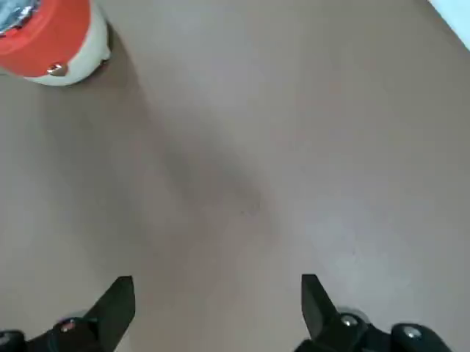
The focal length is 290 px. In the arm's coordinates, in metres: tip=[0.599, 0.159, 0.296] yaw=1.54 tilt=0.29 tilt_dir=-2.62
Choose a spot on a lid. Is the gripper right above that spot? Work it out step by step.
Lid: pixel (15, 16)
Spot straight below the gripper: (260, 235)
Error right in the image ≈ -0.280 m
Error up in the image ≈ 0.277 m
Image right, in the arm's axes = (cos(yaw), sin(yaw)) = (cos(1.54), sin(1.54)) = (0.031, 1.000)
Image up, in the arm's axes = (-sin(yaw), cos(yaw)) = (-1.000, 0.031)
Move = error right × image right + error up × image up = -0.280 × (0.031, 1.000) + 0.277 × (-1.000, 0.031) = (-0.286, -0.271) m
New position = tip + move = (0.599, 0.159) + (-0.286, -0.271) = (0.313, -0.112) m
Length of the move = √((-0.286)² + (-0.271)²) = 0.394 m
Lined up (within 0.02 m)? 0.394 ≥ 0.02, so no
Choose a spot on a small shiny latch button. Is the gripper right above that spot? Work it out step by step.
Small shiny latch button: pixel (57, 70)
Spot straight below the gripper: (260, 235)
Error right in the image ≈ -0.287 m
Error up in the image ≈ 0.248 m
Image right, in the arm's axes = (cos(yaw), sin(yaw)) = (cos(1.54), sin(1.54)) = (0.031, 1.000)
Image up, in the arm's axes = (-sin(yaw), cos(yaw)) = (-1.000, 0.031)
Move = error right × image right + error up × image up = -0.287 × (0.031, 1.000) + 0.248 × (-1.000, 0.031) = (-0.257, -0.279) m
New position = tip + move = (0.599, 0.159) + (-0.257, -0.279) = (0.342, -0.120) m
Length of the move = √((-0.257)² + (-0.279)²) = 0.379 m
Lined up (within 0.02 m)? 0.379 ≥ 0.02, so no
